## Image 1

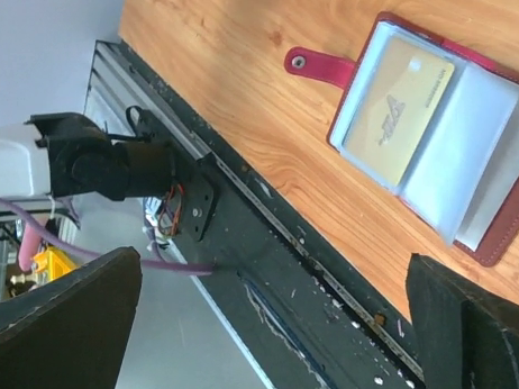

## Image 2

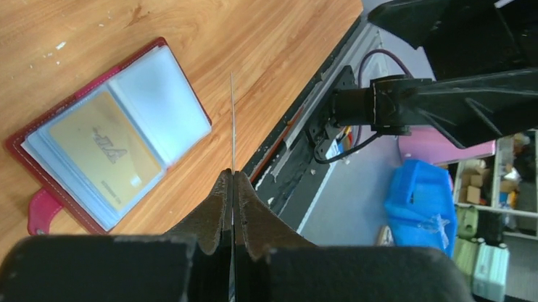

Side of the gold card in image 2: left.
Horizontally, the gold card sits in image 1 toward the right.
